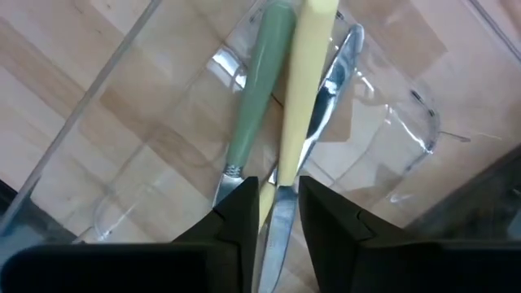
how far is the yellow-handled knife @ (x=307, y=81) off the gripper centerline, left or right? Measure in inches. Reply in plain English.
To be in line with the yellow-handled knife @ (x=307, y=81), the fingertips should slide 0.5 inches to the right.
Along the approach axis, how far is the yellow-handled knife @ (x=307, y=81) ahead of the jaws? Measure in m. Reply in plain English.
Moving straight along its axis, the tool tip reaches the level of the yellow-handled knife @ (x=307, y=81) after 0.034 meters.
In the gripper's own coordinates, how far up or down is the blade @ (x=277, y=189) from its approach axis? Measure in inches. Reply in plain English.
The up/down move of the end effector in its own frame that lines it up with the blade @ (x=277, y=189) is 1.0 inches down.
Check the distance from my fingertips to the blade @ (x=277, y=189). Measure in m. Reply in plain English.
Measured from the fingertips, the blade @ (x=277, y=189) is 0.048 meters away.
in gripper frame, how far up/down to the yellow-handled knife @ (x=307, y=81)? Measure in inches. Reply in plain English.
The up/down move of the end effector in its own frame that lines it up with the yellow-handled knife @ (x=307, y=81) is 1.5 inches up.
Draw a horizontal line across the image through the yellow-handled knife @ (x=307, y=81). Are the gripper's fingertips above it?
No.
